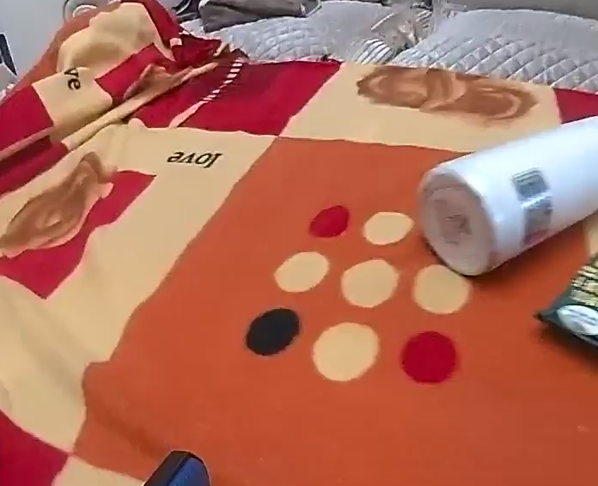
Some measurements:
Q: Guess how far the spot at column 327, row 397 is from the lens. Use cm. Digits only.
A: 23.3
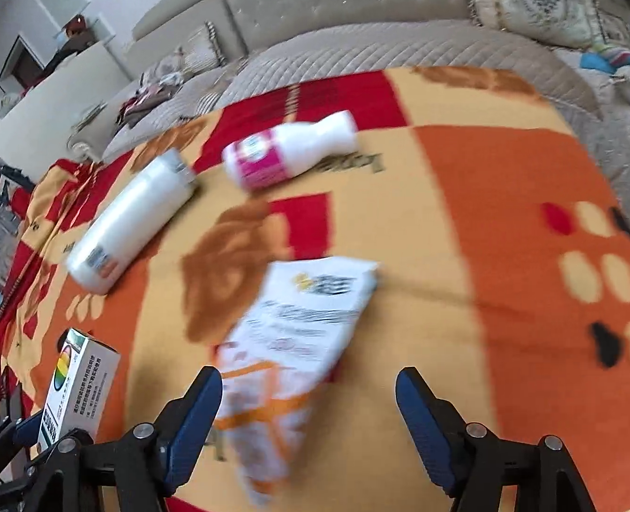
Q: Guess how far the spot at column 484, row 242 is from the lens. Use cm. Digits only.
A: 16.5
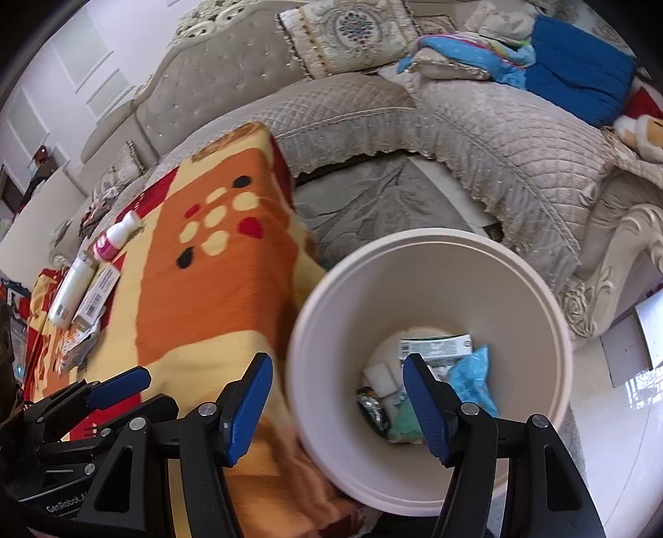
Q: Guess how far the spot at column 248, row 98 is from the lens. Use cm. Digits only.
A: 108.9
